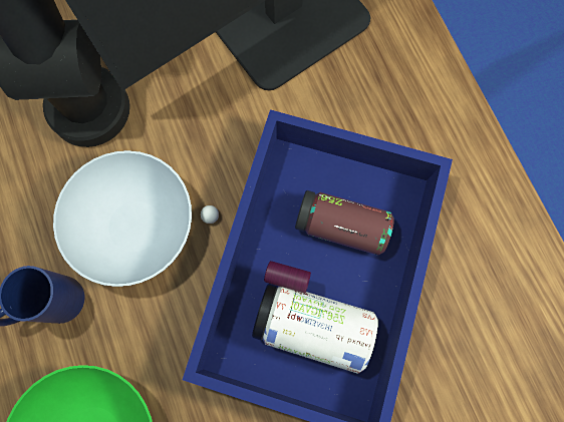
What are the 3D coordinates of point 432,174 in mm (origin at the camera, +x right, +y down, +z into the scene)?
(215, -52, 780)

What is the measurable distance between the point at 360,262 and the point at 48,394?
1.517 feet

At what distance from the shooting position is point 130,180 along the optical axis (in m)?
0.789

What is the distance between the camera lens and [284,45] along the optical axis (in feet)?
2.792

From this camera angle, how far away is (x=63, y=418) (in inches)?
28.55

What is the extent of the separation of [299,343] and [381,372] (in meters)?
0.132

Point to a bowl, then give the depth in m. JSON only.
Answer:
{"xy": [122, 219], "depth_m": 0.790}

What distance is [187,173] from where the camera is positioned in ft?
2.662

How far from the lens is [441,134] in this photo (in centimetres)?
82.9

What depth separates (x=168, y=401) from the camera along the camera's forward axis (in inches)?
29.00

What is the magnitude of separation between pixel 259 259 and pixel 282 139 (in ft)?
0.608

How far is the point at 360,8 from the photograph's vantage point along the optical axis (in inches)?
34.13

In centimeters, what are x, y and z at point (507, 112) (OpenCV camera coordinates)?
(72.4, -31.6, 175.1)

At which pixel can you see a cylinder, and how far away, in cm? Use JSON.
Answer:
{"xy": [287, 277], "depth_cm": 69.5}

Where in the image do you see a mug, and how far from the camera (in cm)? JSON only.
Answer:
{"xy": [34, 295], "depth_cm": 74.9}

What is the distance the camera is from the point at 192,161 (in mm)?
816
